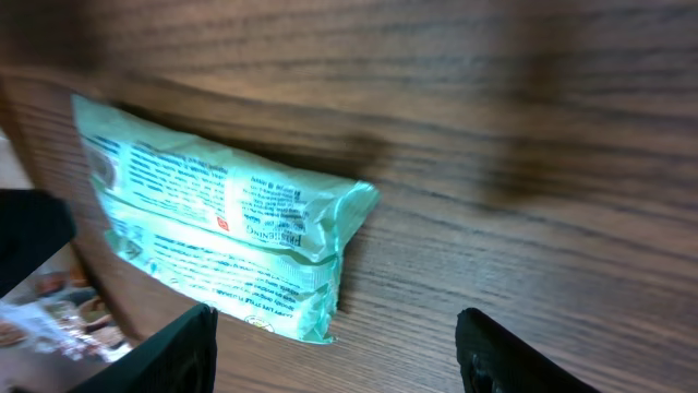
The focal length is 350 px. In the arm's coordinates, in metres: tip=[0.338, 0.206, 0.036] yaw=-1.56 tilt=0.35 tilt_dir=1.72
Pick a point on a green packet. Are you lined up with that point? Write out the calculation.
Green packet: pixel (236, 224)
Spot straight below the gripper: (386, 238)
Offset right in the picture ≈ -0.047 m
Offset up in the picture ≈ 0.010 m
Picture right, in the arm's axes = (cos(yaw), sin(yaw)) = (cos(-1.56), sin(-1.56)) = (0.011, -1.000)
Picture up, in the arm's axes = (-sin(yaw), cos(yaw)) = (1.000, 0.011)
Move = offset right × picture right + offset up × picture up = -0.047 × (0.011, -1.000) + 0.010 × (1.000, 0.011) = (0.009, 0.047) m
Goal = tip + move = (0.338, 0.206) + (0.009, 0.047) = (0.347, 0.253) m
Length of the move = √(0.009² + 0.047²) = 0.048 m
Lined up (within 0.02 m)? 0.048 ≥ 0.02, so no
